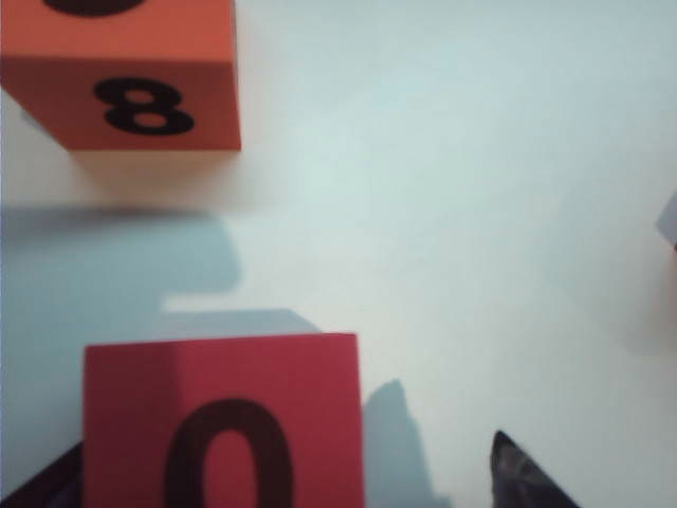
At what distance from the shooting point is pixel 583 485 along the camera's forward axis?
0.15 m

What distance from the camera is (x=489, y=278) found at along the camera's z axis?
157 mm

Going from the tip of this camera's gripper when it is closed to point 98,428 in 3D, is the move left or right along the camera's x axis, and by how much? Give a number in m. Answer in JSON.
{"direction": "left", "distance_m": 0.032}

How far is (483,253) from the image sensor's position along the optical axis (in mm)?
158

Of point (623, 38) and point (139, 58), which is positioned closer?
point (139, 58)

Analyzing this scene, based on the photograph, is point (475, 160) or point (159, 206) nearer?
point (159, 206)

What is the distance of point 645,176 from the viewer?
17.3cm

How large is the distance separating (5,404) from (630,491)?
7.35 inches

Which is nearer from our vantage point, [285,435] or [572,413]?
[285,435]

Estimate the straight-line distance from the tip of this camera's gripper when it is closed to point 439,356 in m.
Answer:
0.07

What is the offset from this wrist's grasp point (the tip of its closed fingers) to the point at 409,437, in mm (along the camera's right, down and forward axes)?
(28, 17, 50)

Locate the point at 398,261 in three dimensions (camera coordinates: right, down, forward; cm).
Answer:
(1.6, 0.2, 15.2)

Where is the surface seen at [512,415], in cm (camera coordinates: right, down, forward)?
(5.2, 5.0, 15.1)

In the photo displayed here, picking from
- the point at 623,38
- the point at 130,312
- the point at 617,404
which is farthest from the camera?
the point at 623,38

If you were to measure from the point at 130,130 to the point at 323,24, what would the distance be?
0.07 m

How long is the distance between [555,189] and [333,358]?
11.6cm

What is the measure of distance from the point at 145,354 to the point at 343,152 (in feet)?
0.31

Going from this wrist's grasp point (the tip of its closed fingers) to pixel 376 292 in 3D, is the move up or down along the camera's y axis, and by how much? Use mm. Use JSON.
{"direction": "up", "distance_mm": 26}

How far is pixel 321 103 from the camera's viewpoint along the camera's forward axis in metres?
0.16

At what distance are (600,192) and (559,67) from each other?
0.05 metres

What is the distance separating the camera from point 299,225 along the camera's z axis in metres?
0.15

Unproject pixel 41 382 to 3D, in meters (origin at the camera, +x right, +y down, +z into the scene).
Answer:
(-0.082, 0.034, 0.130)

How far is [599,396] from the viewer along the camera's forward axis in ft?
0.52

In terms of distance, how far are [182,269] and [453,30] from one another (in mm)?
122

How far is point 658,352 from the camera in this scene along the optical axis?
0.16 m

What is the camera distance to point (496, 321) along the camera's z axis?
155 millimetres

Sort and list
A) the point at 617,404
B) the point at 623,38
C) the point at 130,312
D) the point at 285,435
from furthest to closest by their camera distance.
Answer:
the point at 623,38 → the point at 617,404 → the point at 130,312 → the point at 285,435
